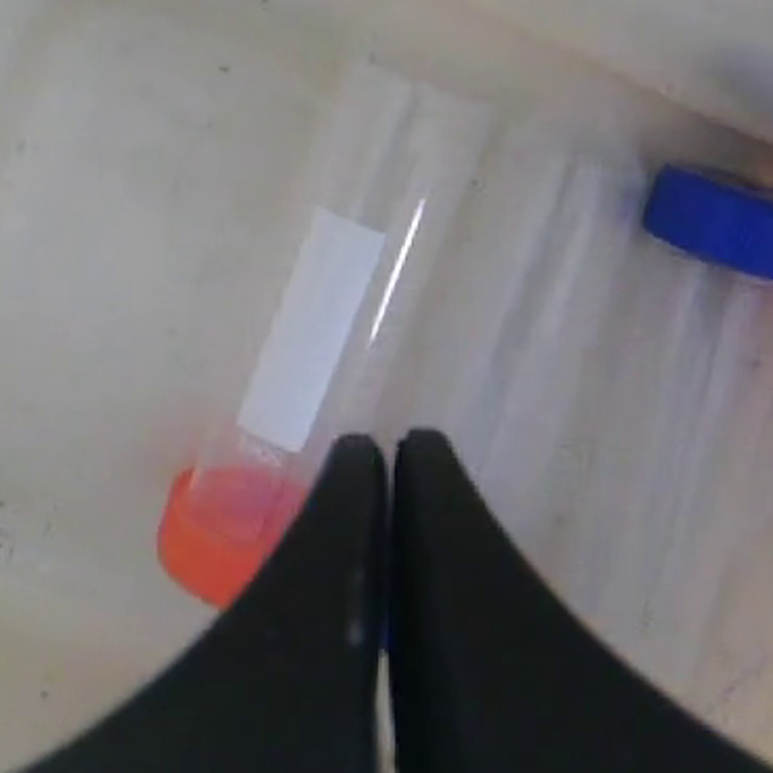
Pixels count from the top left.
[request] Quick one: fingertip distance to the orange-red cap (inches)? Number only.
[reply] 3.3
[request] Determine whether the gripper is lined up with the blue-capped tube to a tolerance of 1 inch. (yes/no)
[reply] no
